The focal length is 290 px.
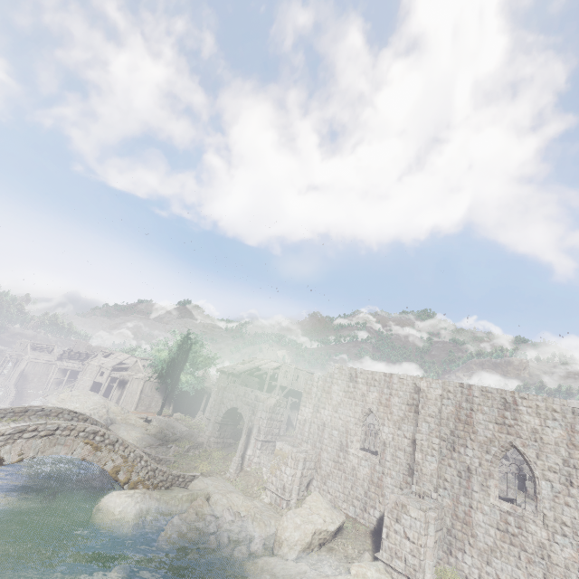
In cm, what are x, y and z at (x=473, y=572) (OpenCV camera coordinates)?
(931, 1430, 1464)

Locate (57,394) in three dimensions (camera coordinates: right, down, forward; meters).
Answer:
(-40.80, 18.53, 50.91)

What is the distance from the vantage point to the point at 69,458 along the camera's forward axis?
89.5ft

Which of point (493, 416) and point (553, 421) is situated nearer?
point (553, 421)

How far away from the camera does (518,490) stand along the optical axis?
2142cm

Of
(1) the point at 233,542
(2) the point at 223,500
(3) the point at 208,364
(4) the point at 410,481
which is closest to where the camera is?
(1) the point at 233,542

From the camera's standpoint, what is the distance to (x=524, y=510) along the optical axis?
14562 millimetres

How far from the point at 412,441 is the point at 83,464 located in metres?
26.9

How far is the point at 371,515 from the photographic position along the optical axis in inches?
729

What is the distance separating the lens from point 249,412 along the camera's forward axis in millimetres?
25031

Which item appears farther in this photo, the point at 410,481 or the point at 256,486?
the point at 256,486

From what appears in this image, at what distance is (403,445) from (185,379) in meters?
35.1

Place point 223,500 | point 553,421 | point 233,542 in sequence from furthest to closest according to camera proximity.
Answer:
point 223,500
point 233,542
point 553,421

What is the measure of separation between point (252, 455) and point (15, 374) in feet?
213

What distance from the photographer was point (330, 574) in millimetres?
14539

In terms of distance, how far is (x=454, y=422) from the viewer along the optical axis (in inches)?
699

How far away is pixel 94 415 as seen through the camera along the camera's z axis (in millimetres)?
32062

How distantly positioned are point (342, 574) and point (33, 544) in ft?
49.1

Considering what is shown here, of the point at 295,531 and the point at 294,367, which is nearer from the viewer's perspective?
the point at 295,531

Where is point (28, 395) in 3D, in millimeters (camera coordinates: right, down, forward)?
(-47698, 19427, 52906)

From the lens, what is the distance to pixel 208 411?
40625 mm

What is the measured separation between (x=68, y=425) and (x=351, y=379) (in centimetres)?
1863

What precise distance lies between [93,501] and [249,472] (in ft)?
35.2
